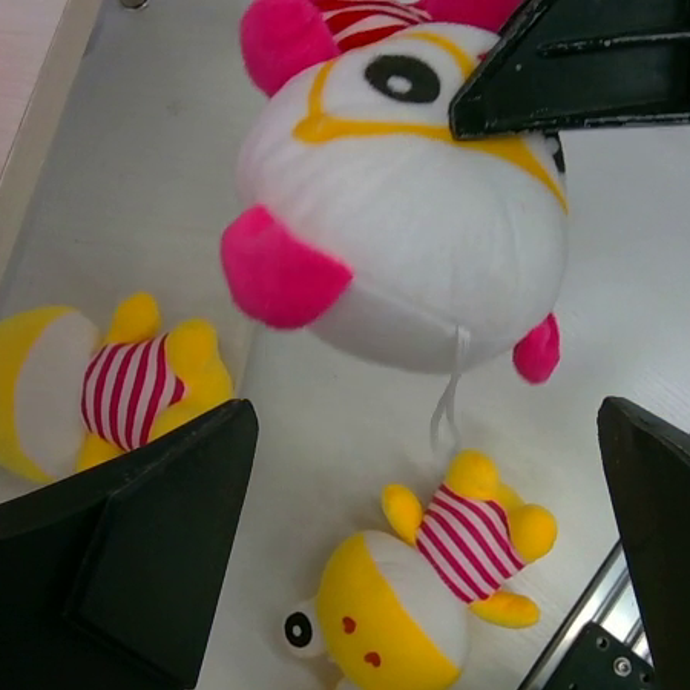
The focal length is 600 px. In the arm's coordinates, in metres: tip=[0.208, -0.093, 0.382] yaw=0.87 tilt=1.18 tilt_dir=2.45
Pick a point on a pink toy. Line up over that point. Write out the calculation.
Pink toy: pixel (312, 16)
Where the gripper would land: (437, 493)
Gap right in the picture: about -0.038 m
Gap up in the picture: about 0.133 m
Picture right, in the arm's axes = (cos(yaw), sin(yaw)) = (cos(0.87), sin(0.87)) = (0.645, 0.764)
Picture up, in the arm's axes = (-sin(yaw), cos(yaw)) = (-0.764, 0.645)
Move = gap right * picture right + gap up * picture up = -0.038 * (0.645, 0.764) + 0.133 * (-0.764, 0.645) = (-0.126, 0.057) m
New position = tip + move = (0.208, -0.093) + (-0.126, 0.057) = (0.082, -0.036) m
Length of the move = sqrt((-0.126)^2 + 0.057^2) = 0.138 m
Lined up already (within 0.02 m)? 0.138 >= 0.02, so no
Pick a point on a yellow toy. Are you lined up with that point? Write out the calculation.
Yellow toy: pixel (387, 614)
Where the gripper would land: (437, 493)
Gap right in the picture: about -0.034 m
Gap up in the picture: about -0.080 m
Picture right, in the arm's axes = (cos(yaw), sin(yaw)) = (cos(0.87), sin(0.87)) = (0.645, 0.764)
Picture up, in the arm's axes = (-sin(yaw), cos(yaw)) = (-0.764, 0.645)
Move = gap right * picture right + gap up * picture up = -0.034 * (0.645, 0.764) + (-0.080) * (-0.764, 0.645) = (0.039, -0.078) m
New position = tip + move = (0.208, -0.093) + (0.039, -0.078) = (0.247, -0.171) m
Length of the move = sqrt(0.039^2 + (-0.078)^2) = 0.087 m
Lined up (within 0.02 m)? 0.087 >= 0.02, so no
